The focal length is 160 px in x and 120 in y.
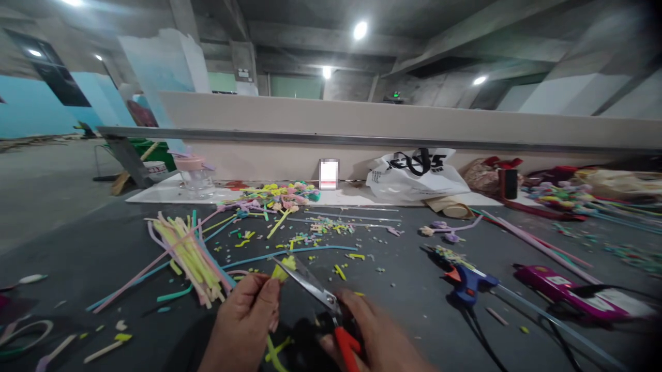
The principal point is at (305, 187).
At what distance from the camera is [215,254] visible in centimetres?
35.3

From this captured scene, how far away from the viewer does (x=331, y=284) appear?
0.972ft

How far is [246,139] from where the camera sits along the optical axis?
1.834 ft

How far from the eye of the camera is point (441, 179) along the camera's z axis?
57.5 cm

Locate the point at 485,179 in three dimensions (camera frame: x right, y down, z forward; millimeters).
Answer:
(790, -47, 708)

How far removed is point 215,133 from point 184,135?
0.101 metres

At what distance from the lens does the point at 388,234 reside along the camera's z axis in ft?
1.431

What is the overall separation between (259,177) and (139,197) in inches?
16.54

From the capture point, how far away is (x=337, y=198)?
0.618 m

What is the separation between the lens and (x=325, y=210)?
1.762 feet

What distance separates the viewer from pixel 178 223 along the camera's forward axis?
433mm

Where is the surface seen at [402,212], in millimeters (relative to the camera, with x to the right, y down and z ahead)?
(332, 115, 551)

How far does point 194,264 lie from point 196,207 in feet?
0.952

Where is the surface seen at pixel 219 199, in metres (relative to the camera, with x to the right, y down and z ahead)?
(-0.310, 0.058, 0.576)

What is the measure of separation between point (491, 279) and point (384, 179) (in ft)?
1.345

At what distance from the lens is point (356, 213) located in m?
0.529

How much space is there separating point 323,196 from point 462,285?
439mm

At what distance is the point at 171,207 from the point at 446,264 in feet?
2.520
